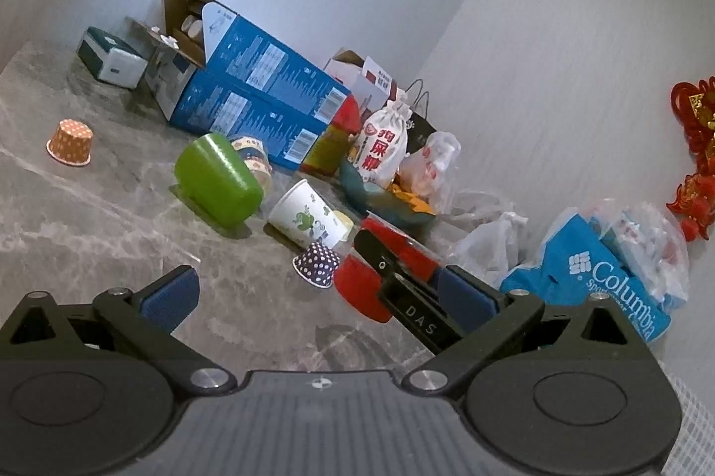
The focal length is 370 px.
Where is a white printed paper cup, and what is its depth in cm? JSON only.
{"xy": [308, 216], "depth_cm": 41.1}
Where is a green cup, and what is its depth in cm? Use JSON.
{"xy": [218, 179], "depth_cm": 35.5}
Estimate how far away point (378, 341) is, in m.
0.340
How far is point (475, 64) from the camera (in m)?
1.128
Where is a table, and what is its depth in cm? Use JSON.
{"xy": [69, 229], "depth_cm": 22.1}
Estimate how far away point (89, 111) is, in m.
0.409
